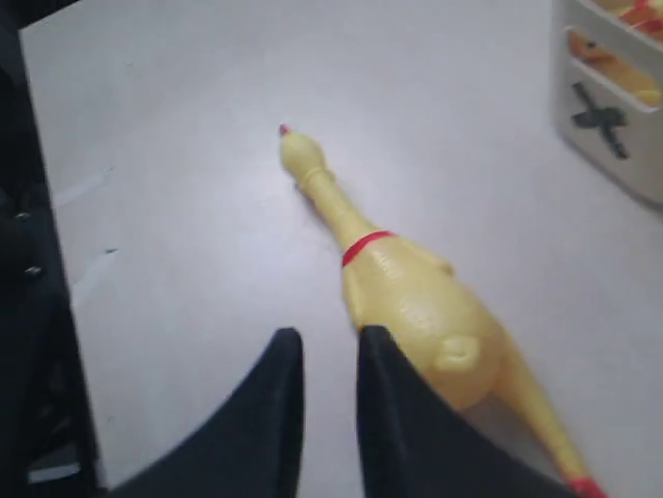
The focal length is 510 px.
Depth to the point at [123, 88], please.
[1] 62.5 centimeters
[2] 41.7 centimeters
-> [1] 62.5 centimeters
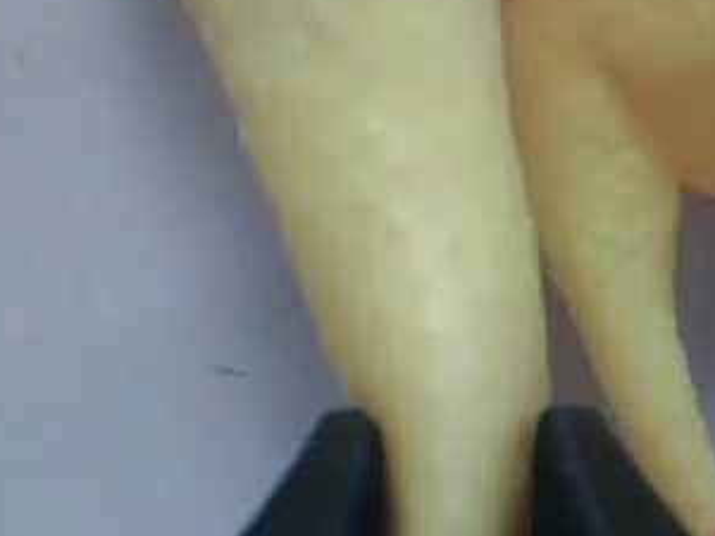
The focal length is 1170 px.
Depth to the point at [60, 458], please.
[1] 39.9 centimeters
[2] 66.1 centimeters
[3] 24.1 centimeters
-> [3] 24.1 centimeters
